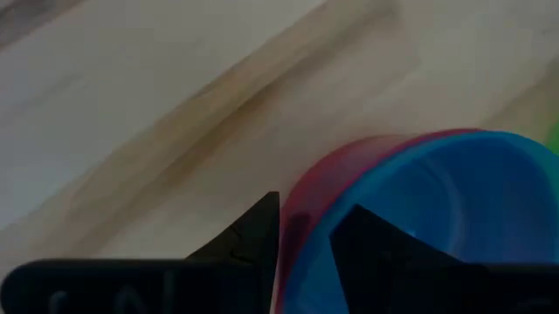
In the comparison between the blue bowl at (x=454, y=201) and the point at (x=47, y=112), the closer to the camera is the point at (x=47, y=112).
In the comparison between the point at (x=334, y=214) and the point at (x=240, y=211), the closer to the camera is the point at (x=334, y=214).
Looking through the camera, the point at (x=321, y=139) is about 13 centimeters away.
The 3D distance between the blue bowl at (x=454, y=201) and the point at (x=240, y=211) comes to 11 centimeters.
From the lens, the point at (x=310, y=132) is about 12 centimeters away.
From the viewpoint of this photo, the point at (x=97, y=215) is 11 centimeters away.
